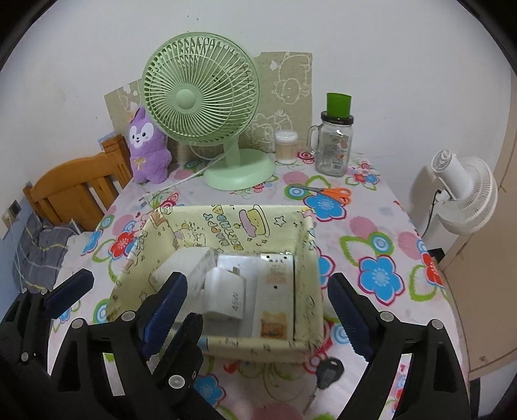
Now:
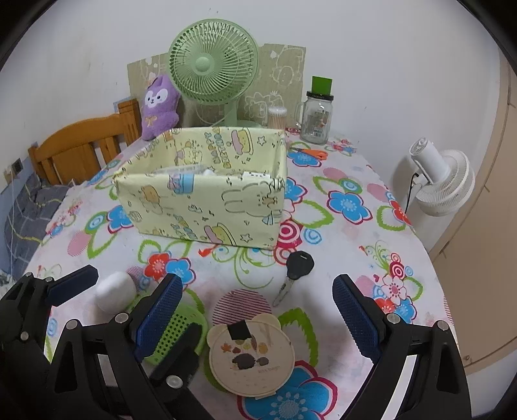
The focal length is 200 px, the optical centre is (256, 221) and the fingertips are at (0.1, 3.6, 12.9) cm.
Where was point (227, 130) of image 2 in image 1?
[233, 210]
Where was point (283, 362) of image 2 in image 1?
out of view
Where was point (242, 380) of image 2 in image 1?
out of view
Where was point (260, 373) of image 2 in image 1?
out of view
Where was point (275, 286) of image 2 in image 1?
[305, 396]
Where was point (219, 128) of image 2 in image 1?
[222, 208]
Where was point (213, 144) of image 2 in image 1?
[216, 227]
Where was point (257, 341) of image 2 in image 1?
out of view
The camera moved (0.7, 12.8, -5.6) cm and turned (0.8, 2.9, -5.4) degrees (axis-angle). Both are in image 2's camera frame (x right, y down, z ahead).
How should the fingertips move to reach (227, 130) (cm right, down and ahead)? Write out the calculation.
Same point in image 1: (233, 210)
Lens distortion: too large to triangulate
Estimated depth ≈ 28.3 cm
Right of the camera ≈ -4.5 cm
Down from the camera ≈ -14.1 cm
Offset = (right, down, depth) - fingertips = (-4.5, -14.1, 28.3) - (0.1, 3.6, 12.9) = (-4.6, -17.7, 15.4) cm
Between the fingers? no
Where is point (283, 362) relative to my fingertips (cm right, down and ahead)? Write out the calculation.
Same point in image 1: out of view, so can't triangulate
Estimated depth ≈ 13.8 cm
Right of the camera ≈ 2.3 cm
Down from the camera ≈ 12.1 cm
Offset = (right, down, depth) - fingertips = (2.3, 12.1, 13.8) - (0.1, 3.6, 12.9) = (2.2, 8.5, 0.9) cm
Between the fingers? no
